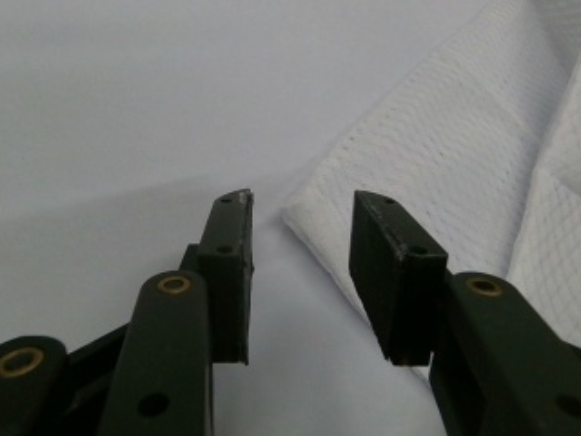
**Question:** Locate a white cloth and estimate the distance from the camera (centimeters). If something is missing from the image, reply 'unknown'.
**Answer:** (458, 171), 17.8cm

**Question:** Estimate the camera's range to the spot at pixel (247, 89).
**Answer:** 15.0cm

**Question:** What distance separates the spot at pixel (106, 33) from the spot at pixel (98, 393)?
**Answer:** 12.5cm

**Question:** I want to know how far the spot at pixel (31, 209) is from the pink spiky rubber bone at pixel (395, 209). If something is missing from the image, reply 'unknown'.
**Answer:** unknown

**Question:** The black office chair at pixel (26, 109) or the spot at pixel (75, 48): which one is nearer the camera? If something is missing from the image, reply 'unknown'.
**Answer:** unknown

